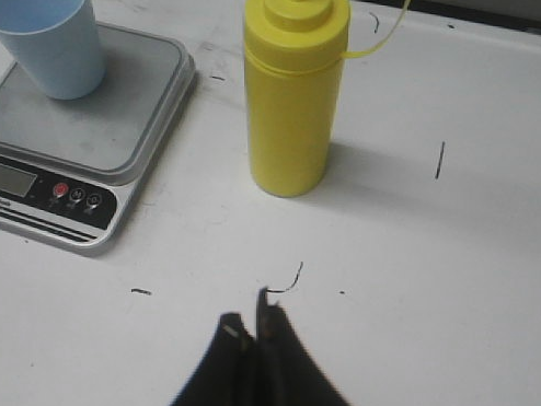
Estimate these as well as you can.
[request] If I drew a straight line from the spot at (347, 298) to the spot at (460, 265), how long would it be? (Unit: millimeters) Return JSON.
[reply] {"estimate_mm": 89}
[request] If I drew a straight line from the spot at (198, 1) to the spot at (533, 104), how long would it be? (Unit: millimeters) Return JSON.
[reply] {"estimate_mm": 328}
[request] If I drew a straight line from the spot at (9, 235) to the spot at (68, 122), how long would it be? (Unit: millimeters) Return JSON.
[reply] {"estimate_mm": 101}
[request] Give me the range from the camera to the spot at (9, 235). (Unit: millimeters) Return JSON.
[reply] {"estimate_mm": 415}
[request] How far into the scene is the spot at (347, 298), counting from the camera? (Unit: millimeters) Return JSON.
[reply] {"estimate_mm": 395}
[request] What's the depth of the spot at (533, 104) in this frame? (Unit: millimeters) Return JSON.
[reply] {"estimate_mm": 483}
